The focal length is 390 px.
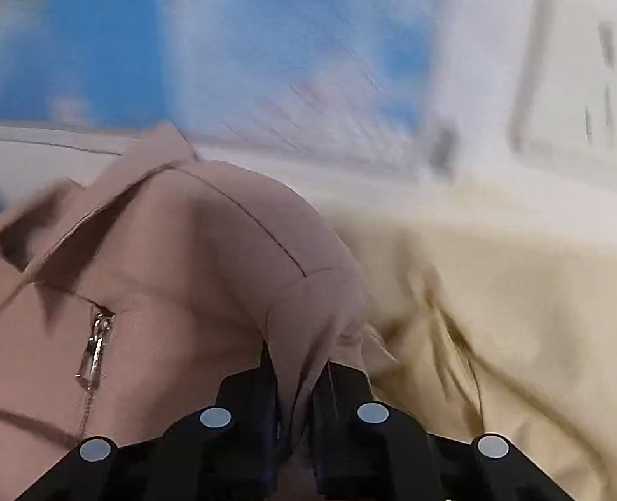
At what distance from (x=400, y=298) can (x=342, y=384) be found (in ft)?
0.290

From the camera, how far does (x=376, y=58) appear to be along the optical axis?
0.143 meters

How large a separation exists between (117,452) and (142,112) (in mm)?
180

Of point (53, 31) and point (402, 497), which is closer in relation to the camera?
point (402, 497)

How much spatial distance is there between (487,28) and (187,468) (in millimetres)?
162

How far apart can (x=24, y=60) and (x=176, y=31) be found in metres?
0.134

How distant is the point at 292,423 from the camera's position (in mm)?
93

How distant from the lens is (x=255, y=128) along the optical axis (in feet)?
0.589

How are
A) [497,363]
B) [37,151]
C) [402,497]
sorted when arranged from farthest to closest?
1. [37,151]
2. [497,363]
3. [402,497]

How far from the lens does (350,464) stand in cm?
7.0

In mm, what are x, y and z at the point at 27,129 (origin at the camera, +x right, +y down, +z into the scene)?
(-209, -90, 230)

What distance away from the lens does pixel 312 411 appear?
0.086m

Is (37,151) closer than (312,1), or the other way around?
(312,1)

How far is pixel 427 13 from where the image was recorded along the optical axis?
12.4cm

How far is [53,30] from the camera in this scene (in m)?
0.171

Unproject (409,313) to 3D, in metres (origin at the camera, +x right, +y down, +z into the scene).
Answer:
(0.046, 0.029, 0.175)

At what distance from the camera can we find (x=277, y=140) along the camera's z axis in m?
0.180

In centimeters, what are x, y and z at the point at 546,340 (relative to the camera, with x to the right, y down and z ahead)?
(10.5, 4.0, 14.8)

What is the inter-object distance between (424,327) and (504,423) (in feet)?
0.189

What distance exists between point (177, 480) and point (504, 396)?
0.452 ft

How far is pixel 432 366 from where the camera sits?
0.161 metres

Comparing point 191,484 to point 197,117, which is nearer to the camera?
point 191,484

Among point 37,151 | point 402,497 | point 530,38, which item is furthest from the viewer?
point 37,151
